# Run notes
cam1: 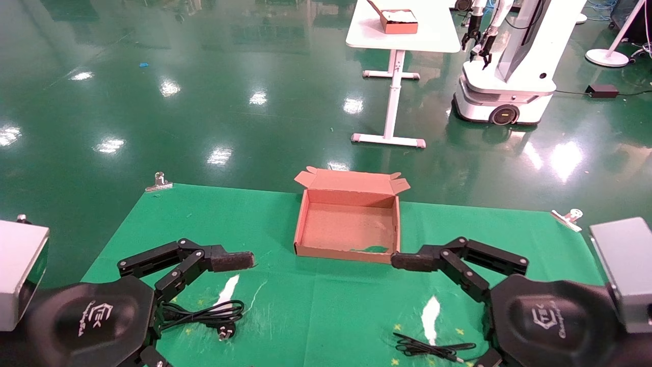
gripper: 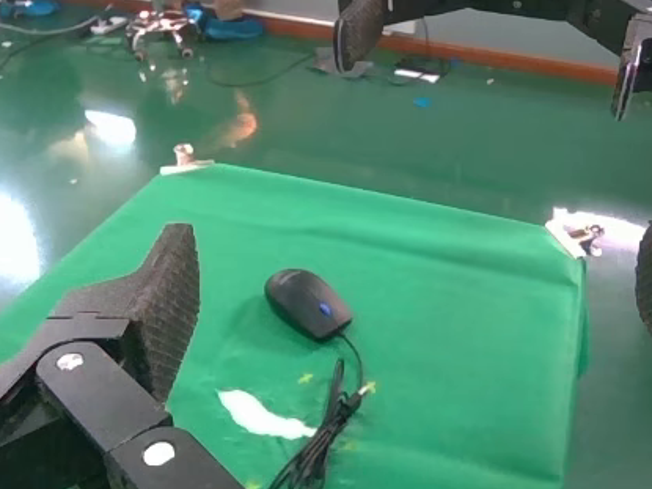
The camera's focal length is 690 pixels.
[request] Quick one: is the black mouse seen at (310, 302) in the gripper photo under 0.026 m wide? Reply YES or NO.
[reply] NO
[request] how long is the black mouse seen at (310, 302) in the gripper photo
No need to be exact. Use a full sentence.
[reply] The true length of the black mouse seen at (310, 302) in the gripper photo, not its pixel size, is 0.10 m.
